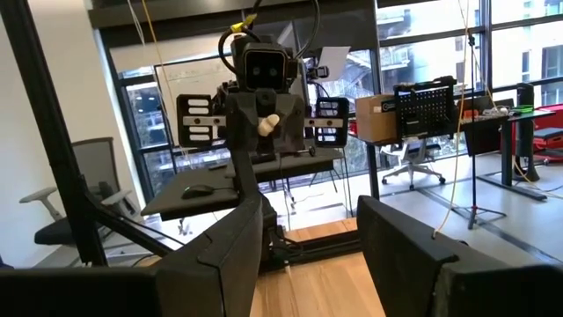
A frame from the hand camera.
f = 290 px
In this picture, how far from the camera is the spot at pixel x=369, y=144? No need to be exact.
245 cm

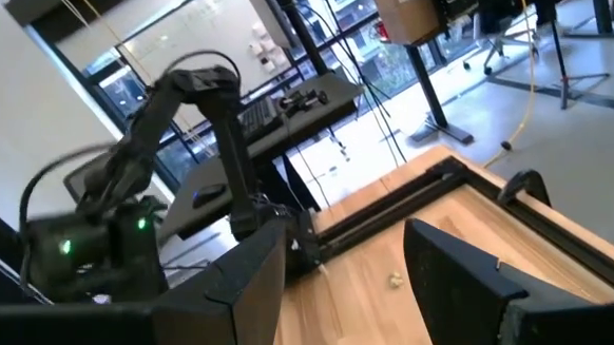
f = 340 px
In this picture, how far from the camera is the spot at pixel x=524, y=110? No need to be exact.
226 cm

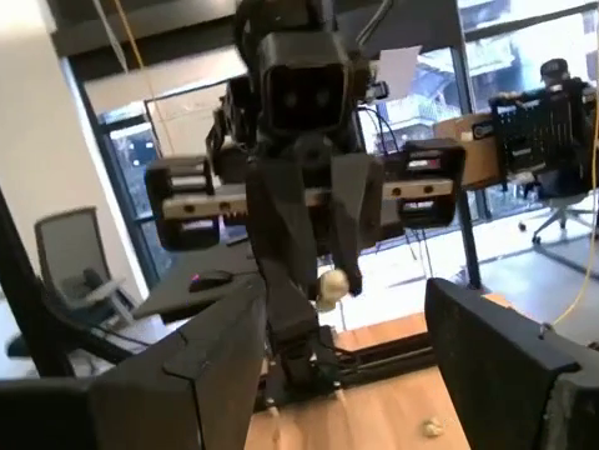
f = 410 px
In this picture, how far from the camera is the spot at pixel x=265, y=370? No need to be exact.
72 cm

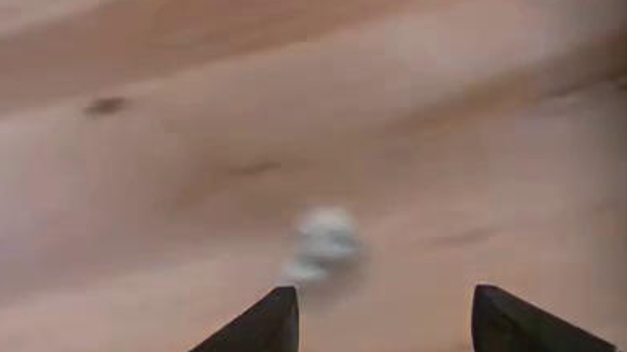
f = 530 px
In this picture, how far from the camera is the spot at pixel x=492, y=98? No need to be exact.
12 cm

